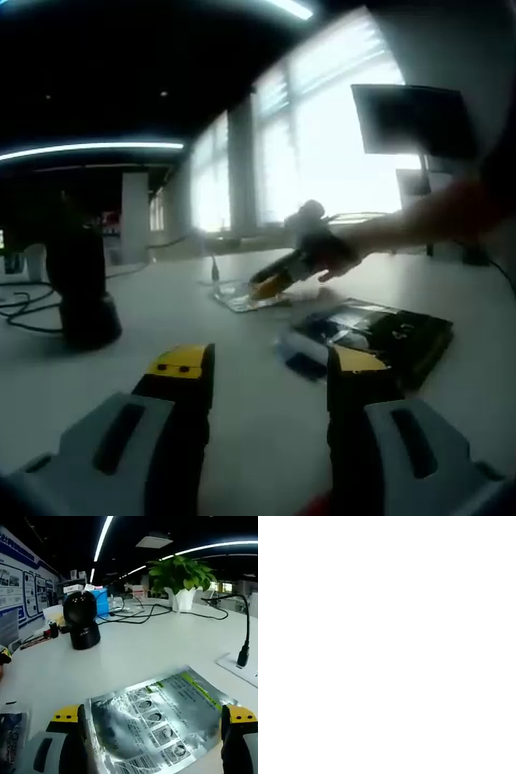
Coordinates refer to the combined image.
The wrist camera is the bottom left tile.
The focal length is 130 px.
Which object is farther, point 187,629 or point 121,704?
point 187,629

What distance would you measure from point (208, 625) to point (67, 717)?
438 millimetres

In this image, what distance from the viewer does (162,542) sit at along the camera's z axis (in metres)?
2.987

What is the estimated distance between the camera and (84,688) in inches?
7.02

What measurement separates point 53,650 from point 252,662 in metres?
0.487

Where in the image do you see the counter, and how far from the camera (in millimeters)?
[200, 647], 238 millimeters

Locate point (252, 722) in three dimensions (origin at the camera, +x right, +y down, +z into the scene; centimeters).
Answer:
(7.7, 5.4, 4.4)

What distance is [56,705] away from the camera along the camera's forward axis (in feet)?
0.488

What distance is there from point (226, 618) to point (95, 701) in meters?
0.566

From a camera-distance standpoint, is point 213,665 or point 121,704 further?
point 213,665

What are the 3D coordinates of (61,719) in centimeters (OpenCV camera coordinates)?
(-5.5, 5.4, 7.6)

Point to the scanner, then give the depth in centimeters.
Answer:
(81, 620), 29.0 centimeters

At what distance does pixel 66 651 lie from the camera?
0.317 meters

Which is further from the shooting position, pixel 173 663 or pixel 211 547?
pixel 211 547

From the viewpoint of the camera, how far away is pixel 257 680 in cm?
11.3

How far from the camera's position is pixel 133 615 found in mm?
573

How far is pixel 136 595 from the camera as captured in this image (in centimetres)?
120.9

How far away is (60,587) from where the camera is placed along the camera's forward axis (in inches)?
183.46

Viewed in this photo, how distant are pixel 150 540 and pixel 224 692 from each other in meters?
4.242
